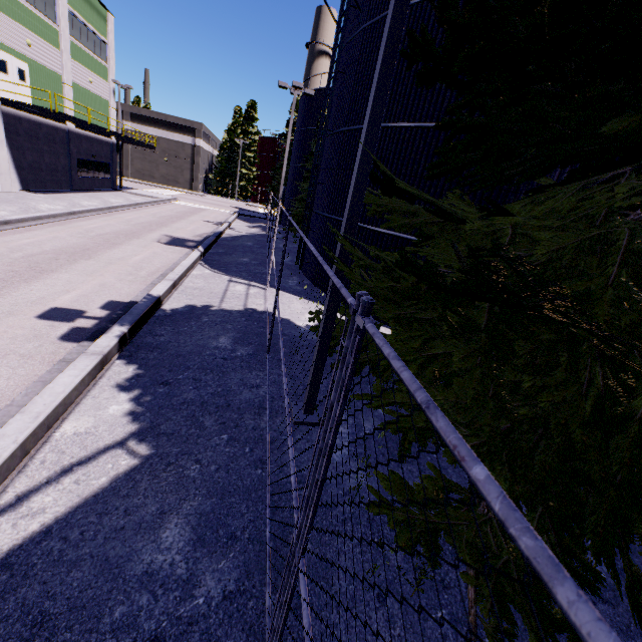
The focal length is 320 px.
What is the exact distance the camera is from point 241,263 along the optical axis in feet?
49.9

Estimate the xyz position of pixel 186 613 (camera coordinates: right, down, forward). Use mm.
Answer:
(-1170, 2535, 2783)

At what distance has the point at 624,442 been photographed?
2639mm

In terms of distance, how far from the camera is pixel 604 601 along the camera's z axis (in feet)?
11.9

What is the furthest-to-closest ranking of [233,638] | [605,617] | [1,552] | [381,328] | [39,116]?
1. [39,116]
2. [381,328]
3. [605,617]
4. [1,552]
5. [233,638]

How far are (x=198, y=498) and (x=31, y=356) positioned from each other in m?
4.50

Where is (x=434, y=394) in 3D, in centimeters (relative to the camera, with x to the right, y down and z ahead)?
(138, 89, 389)

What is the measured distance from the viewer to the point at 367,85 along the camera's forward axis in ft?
35.2

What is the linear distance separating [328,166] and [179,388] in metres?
10.9

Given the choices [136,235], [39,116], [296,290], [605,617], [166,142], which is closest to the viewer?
[605,617]

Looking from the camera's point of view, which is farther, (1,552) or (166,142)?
(166,142)

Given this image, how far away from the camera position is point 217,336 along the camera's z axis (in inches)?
305

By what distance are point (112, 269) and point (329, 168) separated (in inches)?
353

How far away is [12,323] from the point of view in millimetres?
6656

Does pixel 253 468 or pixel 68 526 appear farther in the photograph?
pixel 253 468

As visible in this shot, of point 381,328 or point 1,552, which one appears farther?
point 381,328

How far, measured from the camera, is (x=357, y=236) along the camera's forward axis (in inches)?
451

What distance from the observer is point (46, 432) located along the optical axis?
4.33 metres

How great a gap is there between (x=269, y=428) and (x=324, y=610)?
2.49 meters

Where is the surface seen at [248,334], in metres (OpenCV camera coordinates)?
(-1.85, 0.34, 8.16)

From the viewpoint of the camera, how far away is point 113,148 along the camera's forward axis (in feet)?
108

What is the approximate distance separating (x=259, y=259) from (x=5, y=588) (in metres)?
14.9

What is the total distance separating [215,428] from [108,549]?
2041mm
